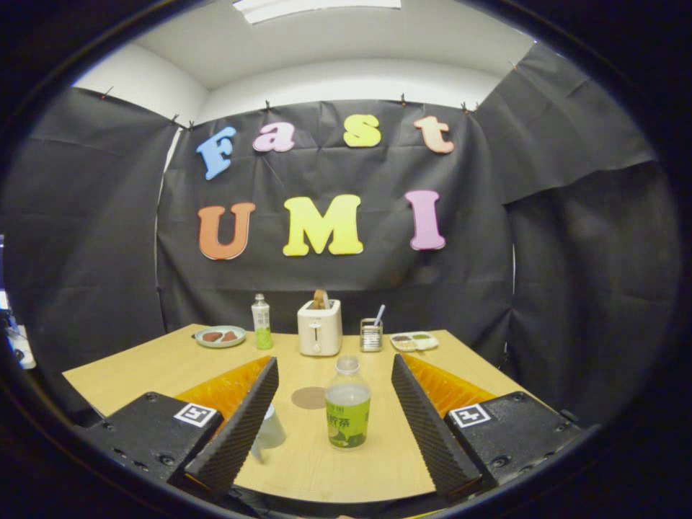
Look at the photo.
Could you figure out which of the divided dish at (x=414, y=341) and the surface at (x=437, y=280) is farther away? surface at (x=437, y=280)
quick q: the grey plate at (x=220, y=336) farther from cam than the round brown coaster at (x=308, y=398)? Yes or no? yes
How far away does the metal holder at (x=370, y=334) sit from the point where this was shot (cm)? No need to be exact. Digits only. 73
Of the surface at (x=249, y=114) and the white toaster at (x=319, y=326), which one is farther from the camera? surface at (x=249, y=114)
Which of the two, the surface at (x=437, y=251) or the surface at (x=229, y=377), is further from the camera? surface at (x=437, y=251)
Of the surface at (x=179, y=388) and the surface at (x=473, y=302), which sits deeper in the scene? surface at (x=473, y=302)
